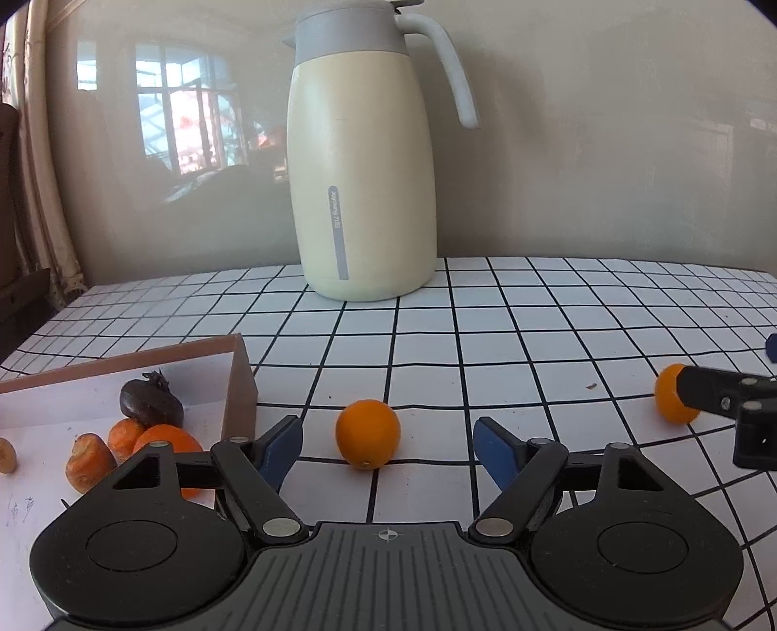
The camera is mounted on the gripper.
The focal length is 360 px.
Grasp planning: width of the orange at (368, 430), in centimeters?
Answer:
About 3cm
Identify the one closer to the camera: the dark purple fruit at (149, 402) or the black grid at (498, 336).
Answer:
The dark purple fruit
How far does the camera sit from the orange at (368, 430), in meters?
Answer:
About 0.16m
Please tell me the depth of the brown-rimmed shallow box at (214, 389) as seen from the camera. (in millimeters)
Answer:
About 202mm
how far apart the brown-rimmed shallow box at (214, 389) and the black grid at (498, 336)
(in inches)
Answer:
About 8in
